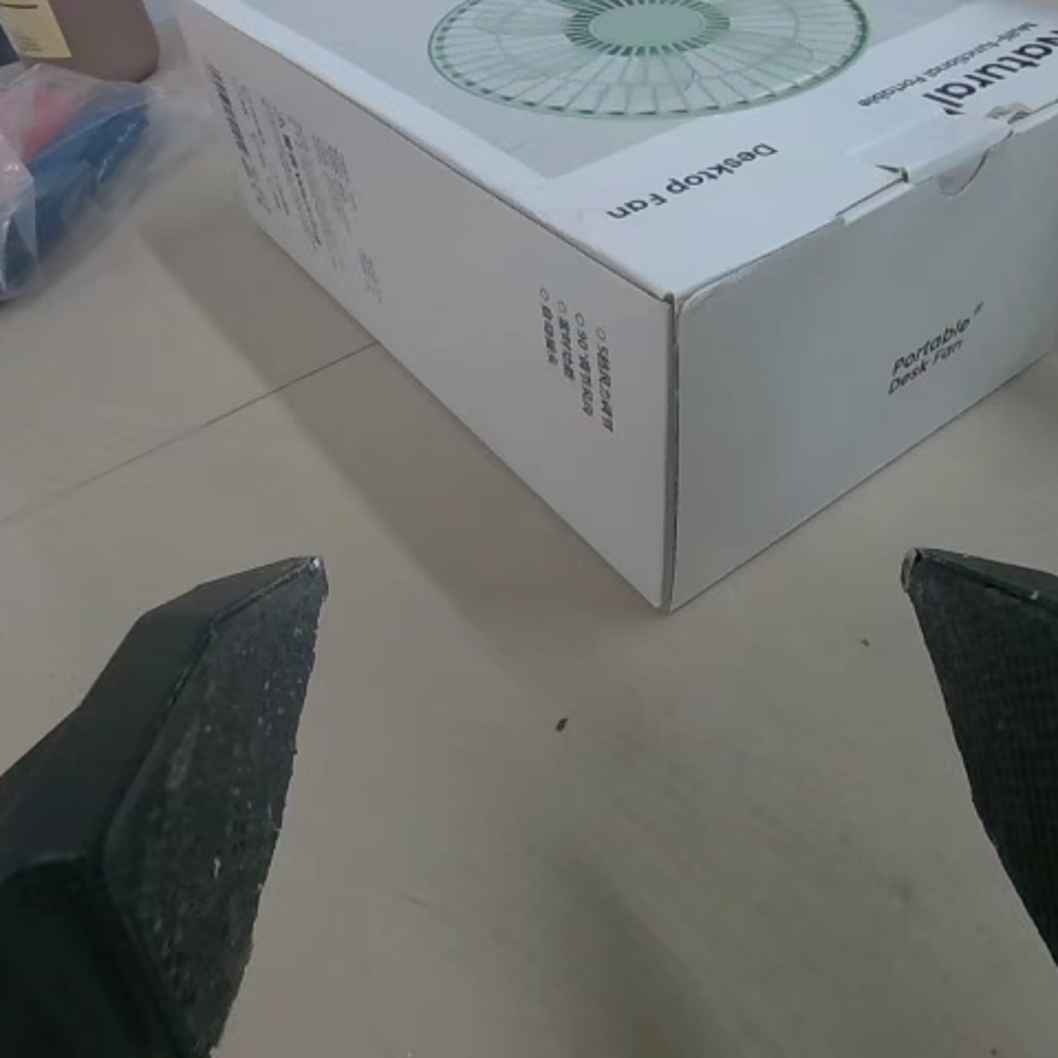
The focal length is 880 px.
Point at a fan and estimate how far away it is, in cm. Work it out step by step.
Position in the image: (554, 56)
Edge pixels: (433, 59), (854, 59)
Size in pixels = 854 - 433 = 421 px
True size ~ 10.6 cm
Distance from the camera = focal length * true size / size in pixels = 880 * 10.6 / 421 = 22.2 cm
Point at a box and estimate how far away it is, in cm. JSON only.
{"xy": [704, 252], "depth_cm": 15.3}
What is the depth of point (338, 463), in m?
0.27
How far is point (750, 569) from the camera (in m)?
0.23
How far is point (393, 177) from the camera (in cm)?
21.9
